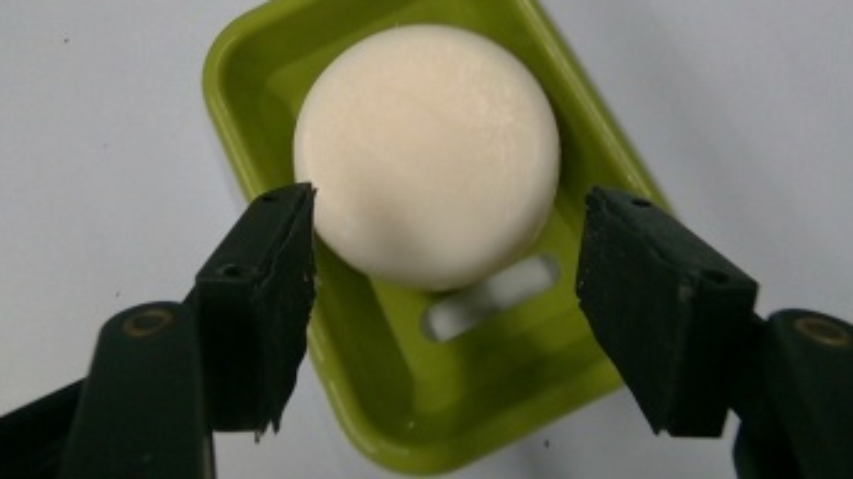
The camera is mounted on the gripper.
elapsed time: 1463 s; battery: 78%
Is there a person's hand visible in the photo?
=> No, there isn't.
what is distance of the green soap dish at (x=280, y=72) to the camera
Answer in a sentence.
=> The z-distance from the camera to the green soap dish at (x=280, y=72) is 6.4 inches.
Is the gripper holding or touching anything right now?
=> It doesn't appear to be holding anything; its jaws are open over the tray.
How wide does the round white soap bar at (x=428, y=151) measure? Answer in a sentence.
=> The true width of the round white soap bar at (x=428, y=151) is 2.4 inches.
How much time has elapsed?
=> The elapsed time is 1463 s.
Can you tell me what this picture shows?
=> A robot gripper's two dark jaws are open over a green tray that holds a round, cream-white object and a small pale rod-shaped piece, all on a white surface.
